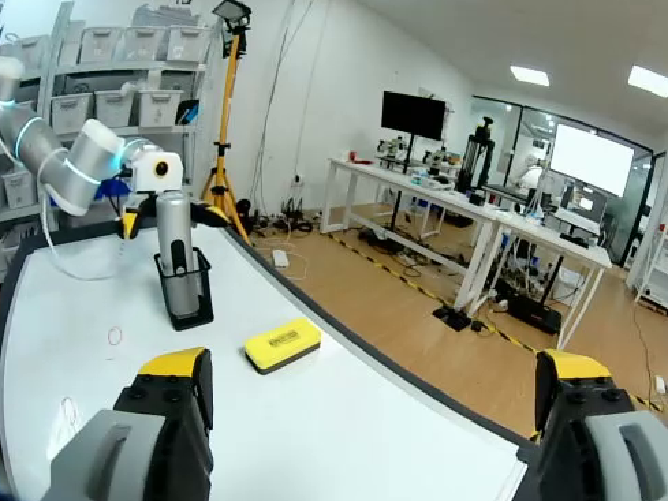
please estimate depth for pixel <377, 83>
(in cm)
Somewhere near 320.6 cm.

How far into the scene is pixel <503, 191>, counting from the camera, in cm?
288.0 cm.

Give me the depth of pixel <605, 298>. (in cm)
Somewhere near 217.3 cm.

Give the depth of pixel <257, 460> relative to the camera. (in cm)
I'd say 23.6 cm.

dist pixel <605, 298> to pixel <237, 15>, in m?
approx 4.366 m

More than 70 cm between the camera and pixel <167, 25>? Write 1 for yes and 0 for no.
1

